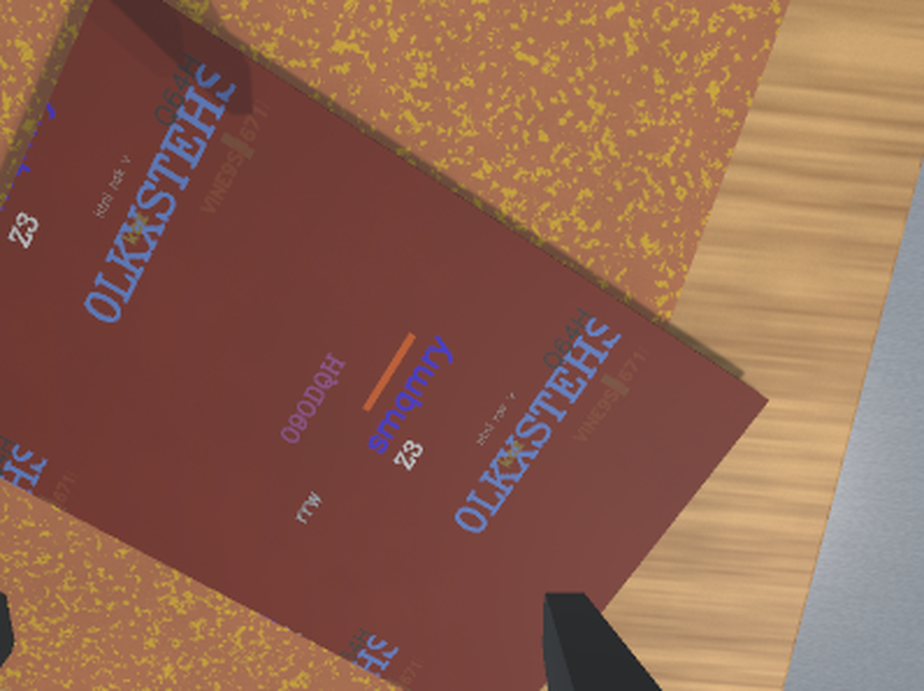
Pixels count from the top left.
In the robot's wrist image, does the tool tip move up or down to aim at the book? up
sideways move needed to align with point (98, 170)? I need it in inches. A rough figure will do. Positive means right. -3
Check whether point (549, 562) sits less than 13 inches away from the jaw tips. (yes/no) Yes
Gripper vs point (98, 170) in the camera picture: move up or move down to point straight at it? up
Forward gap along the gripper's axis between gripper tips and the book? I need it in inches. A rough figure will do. 5
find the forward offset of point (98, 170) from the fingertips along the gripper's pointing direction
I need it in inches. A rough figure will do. 5
